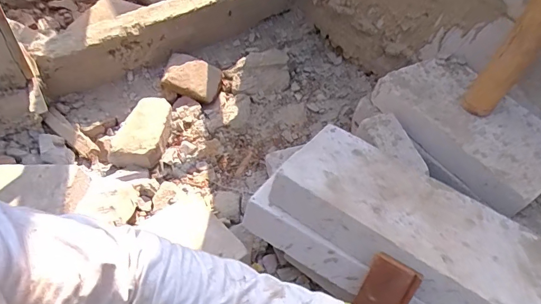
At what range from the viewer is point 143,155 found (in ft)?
3.33

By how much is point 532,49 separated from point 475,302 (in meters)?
0.50

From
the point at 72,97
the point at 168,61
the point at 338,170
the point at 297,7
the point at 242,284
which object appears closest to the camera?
the point at 242,284

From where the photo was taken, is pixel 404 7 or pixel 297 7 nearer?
pixel 404 7

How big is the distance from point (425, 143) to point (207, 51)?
73.4cm

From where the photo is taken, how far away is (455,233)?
676 millimetres

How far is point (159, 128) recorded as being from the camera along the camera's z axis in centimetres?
106.9

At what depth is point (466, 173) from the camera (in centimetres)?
90.2

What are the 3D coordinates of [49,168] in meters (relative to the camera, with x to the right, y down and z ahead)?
(-0.483, 0.035, 0.856)

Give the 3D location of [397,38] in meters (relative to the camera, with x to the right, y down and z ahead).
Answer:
(0.346, -0.310, 1.177)

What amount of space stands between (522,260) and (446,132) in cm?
32.4

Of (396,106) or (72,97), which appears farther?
(72,97)

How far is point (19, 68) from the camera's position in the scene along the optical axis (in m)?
0.94

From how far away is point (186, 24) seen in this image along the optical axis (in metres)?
1.21

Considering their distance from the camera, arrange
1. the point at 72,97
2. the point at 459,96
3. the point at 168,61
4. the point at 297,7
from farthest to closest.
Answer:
the point at 297,7 → the point at 168,61 → the point at 72,97 → the point at 459,96

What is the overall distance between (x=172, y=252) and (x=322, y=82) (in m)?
1.02

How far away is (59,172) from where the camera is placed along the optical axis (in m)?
0.84

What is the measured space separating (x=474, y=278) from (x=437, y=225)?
100mm

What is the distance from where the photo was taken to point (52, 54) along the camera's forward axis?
103.8 cm

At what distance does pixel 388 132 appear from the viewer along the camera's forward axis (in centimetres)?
92.3

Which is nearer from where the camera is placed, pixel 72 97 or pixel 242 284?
pixel 242 284

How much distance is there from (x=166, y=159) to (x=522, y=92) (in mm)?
858

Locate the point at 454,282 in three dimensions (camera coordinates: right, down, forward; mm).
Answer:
(260, 187, 595)
